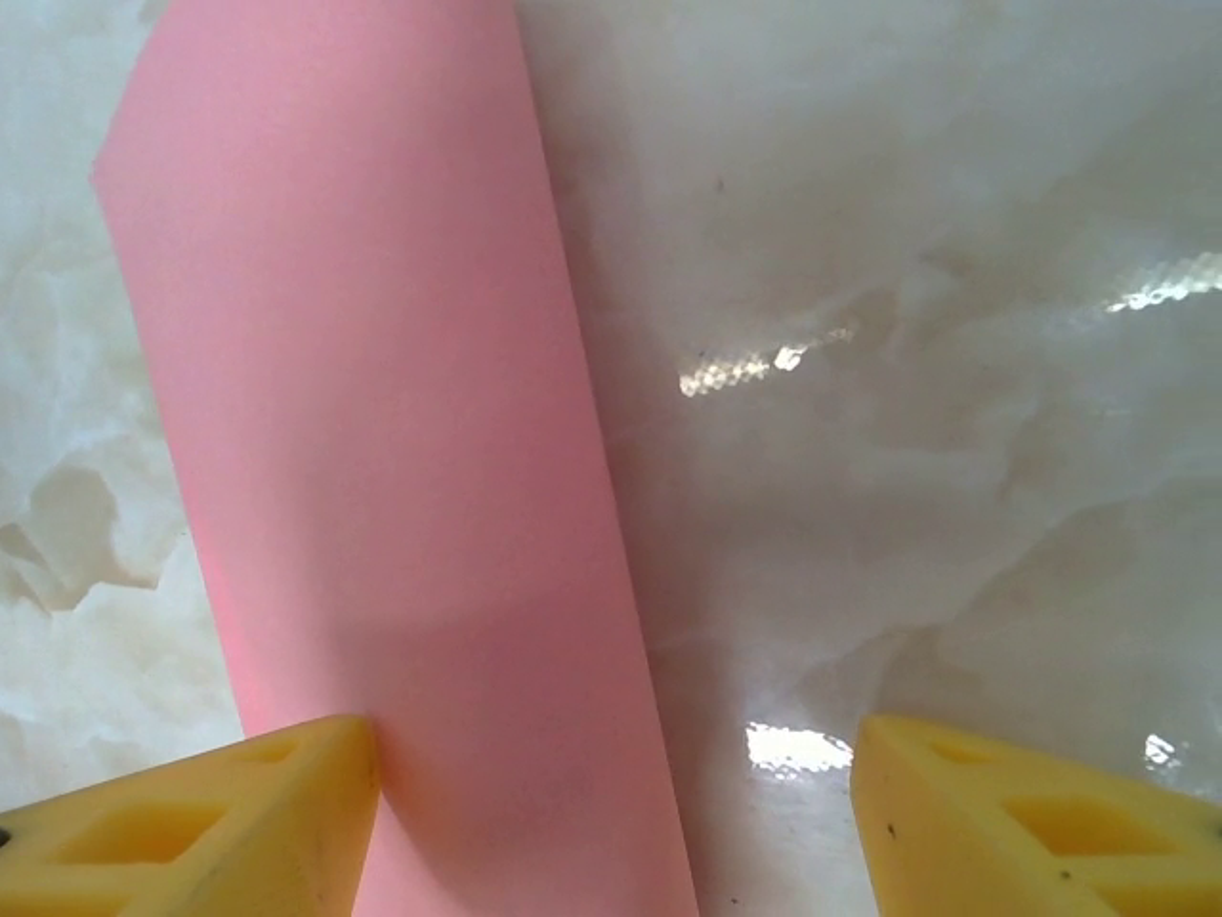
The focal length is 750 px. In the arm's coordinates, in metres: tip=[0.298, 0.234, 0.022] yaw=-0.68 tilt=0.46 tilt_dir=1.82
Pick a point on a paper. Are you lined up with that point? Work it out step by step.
Paper: at (363, 421)
Spot straight below the gripper: (631, 729)
Gap right in the image ≈ -0.036 m
Gap up in the image ≈ 0.040 m
Image right, in the arm's axes = (cos(yaw), sin(yaw)) = (cos(-0.68), sin(-0.68)) = (0.778, -0.629)
Image up, in the arm's axes = (-sin(yaw), cos(yaw)) = (0.629, 0.778)
Move = gap right × image right + gap up × image up = -0.036 × (0.778, -0.629) + 0.040 × (0.629, 0.778) = (-0.003, 0.054) m
Target = tip + move = (0.298, 0.234) + (-0.003, 0.054) = (0.295, 0.288) m
Length of the move = √((-0.003)² + 0.054²) = 0.054 m
Lined up (within 0.02 m)? 0.054 ≥ 0.02, so no
